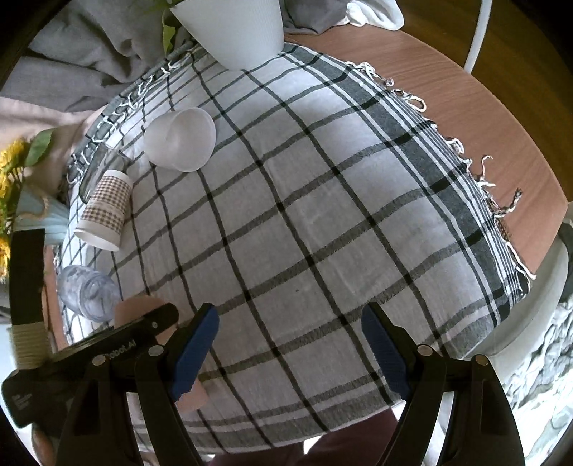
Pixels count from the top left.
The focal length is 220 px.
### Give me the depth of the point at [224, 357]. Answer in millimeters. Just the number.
175

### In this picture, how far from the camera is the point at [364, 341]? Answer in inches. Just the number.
5.9

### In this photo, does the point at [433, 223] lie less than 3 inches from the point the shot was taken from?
No.

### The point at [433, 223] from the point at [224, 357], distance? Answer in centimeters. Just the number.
21.5

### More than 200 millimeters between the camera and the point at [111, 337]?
No.

